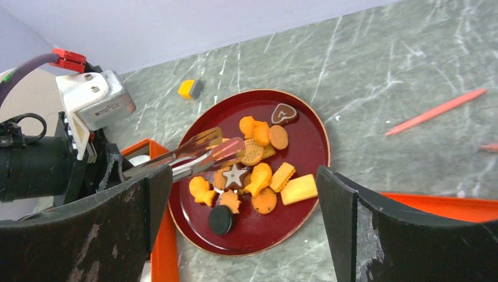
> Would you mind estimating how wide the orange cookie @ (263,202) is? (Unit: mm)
39 mm.
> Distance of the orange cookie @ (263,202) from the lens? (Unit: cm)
39.7 cm.
